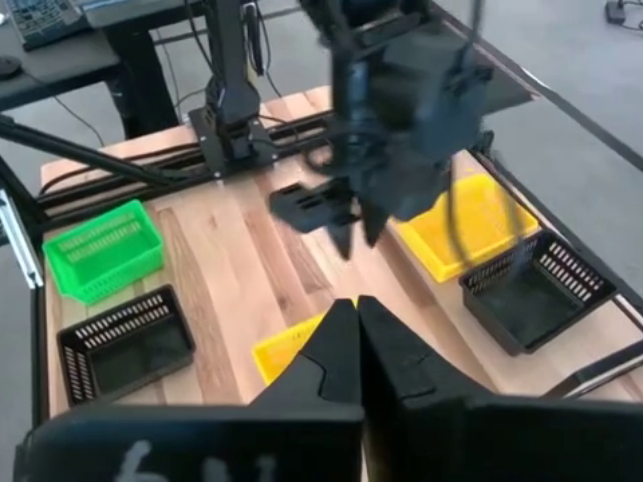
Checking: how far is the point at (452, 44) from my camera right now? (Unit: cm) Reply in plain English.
28.0 cm, roughly.

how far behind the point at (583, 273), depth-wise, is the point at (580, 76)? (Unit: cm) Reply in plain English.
191.2 cm.

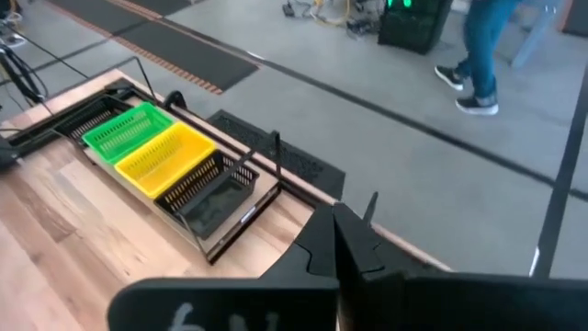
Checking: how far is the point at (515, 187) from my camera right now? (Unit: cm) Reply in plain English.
172.9 cm, roughly.

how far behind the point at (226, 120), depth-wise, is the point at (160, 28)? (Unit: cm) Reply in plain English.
180.5 cm.

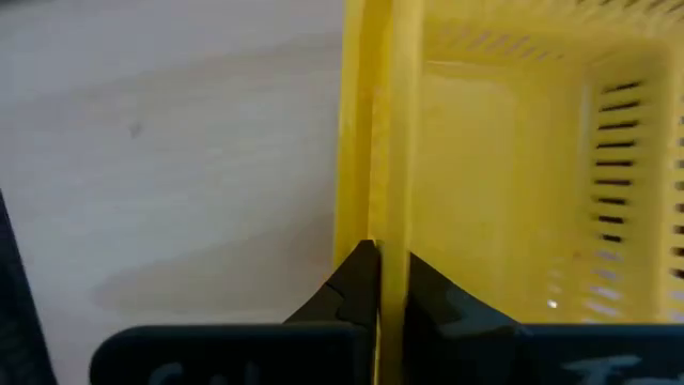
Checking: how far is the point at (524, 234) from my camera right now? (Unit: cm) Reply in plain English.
15.5 cm, roughly.

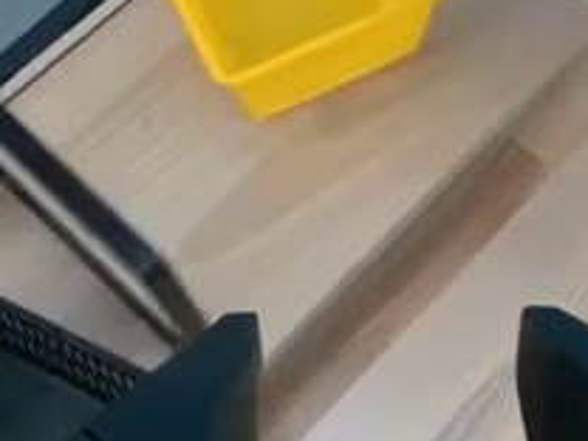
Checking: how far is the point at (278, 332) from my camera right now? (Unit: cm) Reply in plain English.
40.8 cm, roughly.

